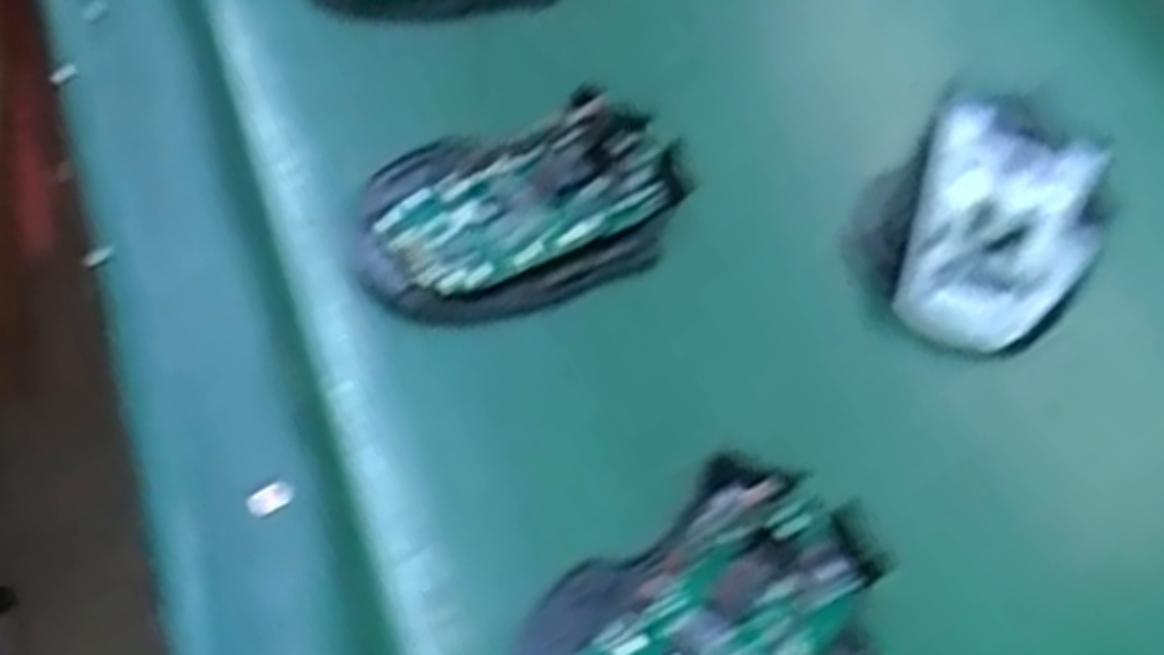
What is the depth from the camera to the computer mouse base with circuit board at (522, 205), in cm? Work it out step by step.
Edges: (354, 267), (680, 151)
Physical span parallel to the image plane ≈ 11.4 cm
Span in the image = √((680 - 354)² + (267 - 151)²) = 346 px
Focal length ≈ 1530 px
Distance = focal length · physical span / span in the image = 1530 · 11.4 / 346 = 50.4 cm
